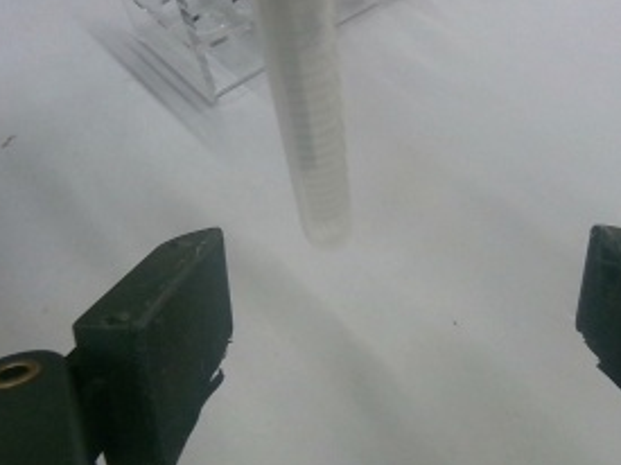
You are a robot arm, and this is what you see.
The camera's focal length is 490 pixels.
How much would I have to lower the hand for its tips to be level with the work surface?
0.072 metres
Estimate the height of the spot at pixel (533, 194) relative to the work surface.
0.000 metres
